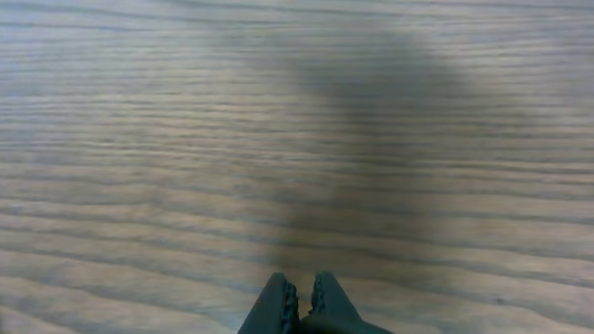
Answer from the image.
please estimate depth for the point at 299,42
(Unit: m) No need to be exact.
0.22 m.

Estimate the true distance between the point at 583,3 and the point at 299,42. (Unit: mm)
183 mm.

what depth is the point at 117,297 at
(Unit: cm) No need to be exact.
17 cm.

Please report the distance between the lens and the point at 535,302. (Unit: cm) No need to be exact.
15 cm.

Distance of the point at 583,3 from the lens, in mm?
213 mm.

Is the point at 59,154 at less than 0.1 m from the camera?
No.

